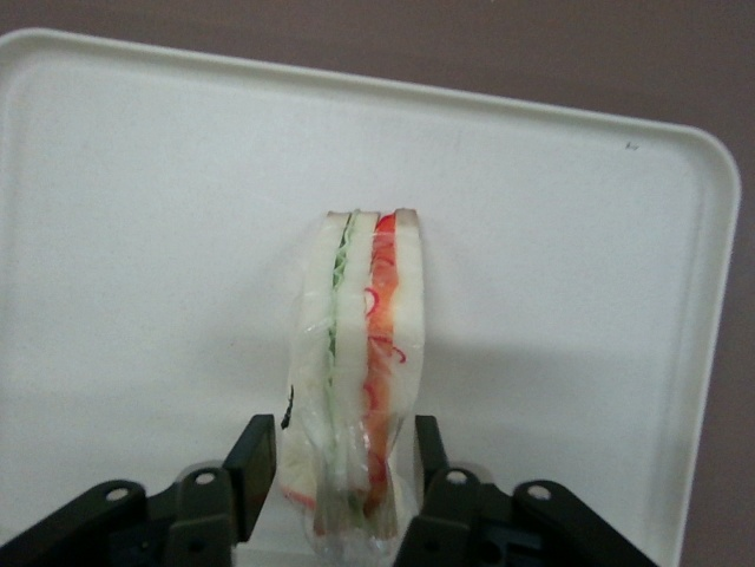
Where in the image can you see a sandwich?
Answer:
<360, 354>
